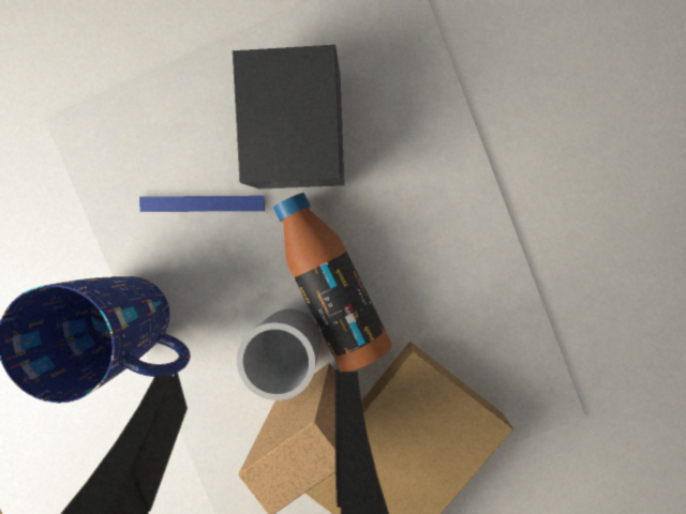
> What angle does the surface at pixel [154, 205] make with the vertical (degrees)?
90 degrees.
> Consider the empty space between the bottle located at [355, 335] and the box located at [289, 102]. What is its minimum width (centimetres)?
0.6 cm.
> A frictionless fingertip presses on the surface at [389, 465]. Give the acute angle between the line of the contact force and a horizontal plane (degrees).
90 degrees.
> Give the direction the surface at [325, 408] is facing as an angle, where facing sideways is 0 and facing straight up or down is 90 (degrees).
0 degrees.
